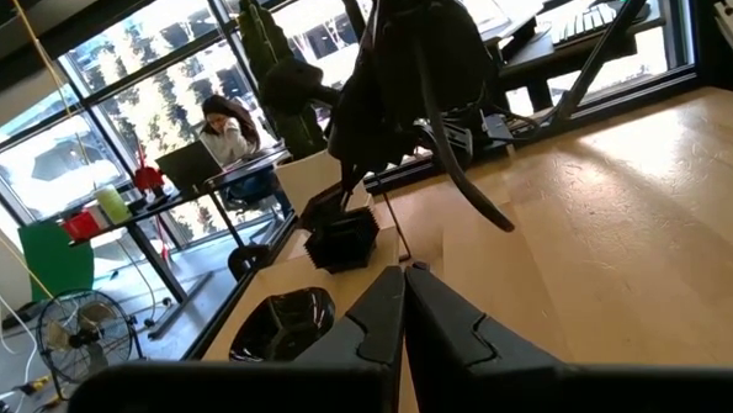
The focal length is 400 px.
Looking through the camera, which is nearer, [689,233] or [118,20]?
[689,233]

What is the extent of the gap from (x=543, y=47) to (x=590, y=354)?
994 millimetres

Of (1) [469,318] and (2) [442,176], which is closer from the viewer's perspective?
(1) [469,318]

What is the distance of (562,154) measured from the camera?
1.942 ft

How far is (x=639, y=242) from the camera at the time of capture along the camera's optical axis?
35.7cm

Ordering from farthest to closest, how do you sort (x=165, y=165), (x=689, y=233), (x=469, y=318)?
(x=165, y=165), (x=689, y=233), (x=469, y=318)

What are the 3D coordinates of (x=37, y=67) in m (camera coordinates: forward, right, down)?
(3.283, -2.717, -1.149)

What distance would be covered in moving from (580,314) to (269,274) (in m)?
0.35

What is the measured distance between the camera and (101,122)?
11.882ft

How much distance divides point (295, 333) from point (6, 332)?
482.2 cm

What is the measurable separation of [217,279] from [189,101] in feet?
5.23

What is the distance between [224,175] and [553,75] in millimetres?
1750

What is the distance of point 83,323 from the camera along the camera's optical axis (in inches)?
88.79

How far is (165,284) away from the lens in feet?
9.36

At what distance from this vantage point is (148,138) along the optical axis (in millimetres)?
3645

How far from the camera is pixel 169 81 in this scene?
3.44m

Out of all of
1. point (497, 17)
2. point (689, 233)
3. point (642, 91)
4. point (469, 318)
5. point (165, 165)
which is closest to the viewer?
point (469, 318)

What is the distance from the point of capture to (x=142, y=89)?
137.46 inches

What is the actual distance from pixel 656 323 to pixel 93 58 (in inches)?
168.85

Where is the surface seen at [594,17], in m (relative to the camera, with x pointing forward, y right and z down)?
(1.042, 0.599, -0.495)

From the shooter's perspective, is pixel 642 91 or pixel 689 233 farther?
pixel 642 91

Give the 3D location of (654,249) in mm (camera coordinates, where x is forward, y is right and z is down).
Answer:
(341, 250, 37)

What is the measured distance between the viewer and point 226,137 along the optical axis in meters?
2.60
